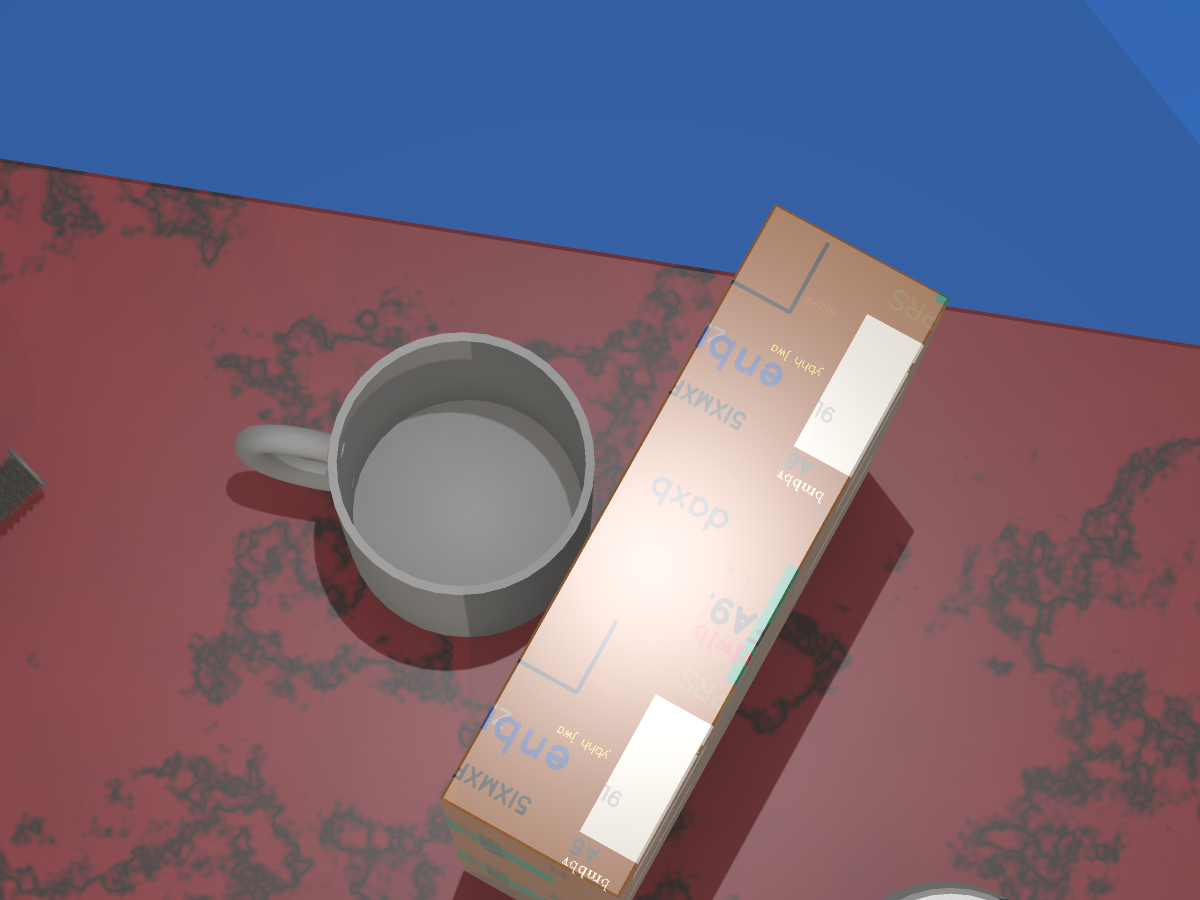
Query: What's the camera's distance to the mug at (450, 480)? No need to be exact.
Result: 137 centimetres
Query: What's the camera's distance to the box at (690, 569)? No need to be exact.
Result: 108 centimetres
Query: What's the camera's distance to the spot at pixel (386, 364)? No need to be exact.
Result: 127 centimetres
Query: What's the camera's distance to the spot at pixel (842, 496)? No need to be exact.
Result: 111 centimetres
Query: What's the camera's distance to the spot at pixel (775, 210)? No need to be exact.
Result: 109 centimetres
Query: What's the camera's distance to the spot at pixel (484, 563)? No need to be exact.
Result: 136 centimetres
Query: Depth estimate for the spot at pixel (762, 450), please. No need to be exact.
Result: 108 centimetres
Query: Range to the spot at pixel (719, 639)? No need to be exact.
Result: 107 centimetres
